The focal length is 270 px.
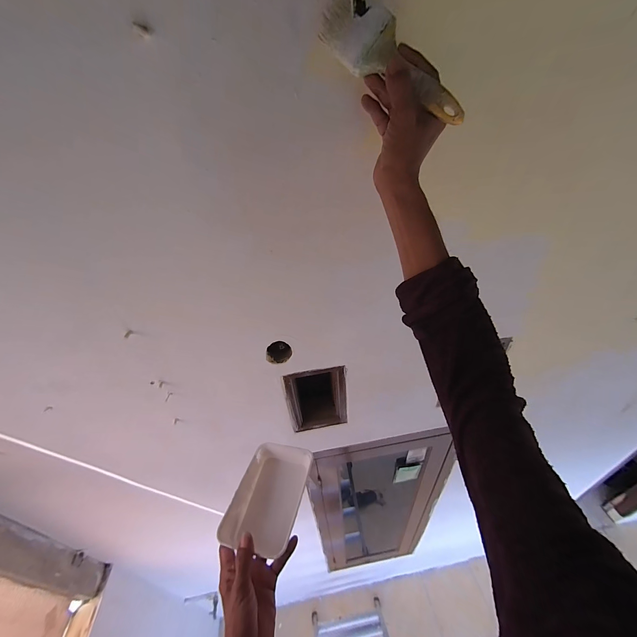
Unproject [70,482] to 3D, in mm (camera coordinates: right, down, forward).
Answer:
(-926, 614, 1012)

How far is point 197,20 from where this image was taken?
0.299 m

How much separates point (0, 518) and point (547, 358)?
1967 mm

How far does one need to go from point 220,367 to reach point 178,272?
0.748 ft

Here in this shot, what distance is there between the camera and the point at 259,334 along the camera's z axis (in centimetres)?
57.5

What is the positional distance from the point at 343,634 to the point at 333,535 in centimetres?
82.5

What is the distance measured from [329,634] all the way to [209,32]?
8.684ft

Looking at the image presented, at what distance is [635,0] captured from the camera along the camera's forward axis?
339 mm

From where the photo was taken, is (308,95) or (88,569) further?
(88,569)

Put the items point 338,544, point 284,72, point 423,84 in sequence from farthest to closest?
point 338,544
point 284,72
point 423,84

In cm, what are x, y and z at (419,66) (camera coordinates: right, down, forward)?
(11.1, -27.7, 29.8)

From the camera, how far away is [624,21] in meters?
0.354

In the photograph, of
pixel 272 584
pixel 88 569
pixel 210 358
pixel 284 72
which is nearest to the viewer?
pixel 284 72

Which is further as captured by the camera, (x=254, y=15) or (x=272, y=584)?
(x=272, y=584)

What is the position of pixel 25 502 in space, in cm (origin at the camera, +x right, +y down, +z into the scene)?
(-96.8, 60.9, 89.5)

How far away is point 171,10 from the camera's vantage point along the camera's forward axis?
0.290 metres

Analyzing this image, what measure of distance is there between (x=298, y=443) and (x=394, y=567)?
80.11 inches

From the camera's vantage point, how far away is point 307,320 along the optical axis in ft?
1.947

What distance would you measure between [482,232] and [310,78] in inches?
15.28

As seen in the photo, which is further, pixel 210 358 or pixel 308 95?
pixel 210 358

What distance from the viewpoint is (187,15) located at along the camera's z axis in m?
0.295

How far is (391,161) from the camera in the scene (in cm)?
31.2

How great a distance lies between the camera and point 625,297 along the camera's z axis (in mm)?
833
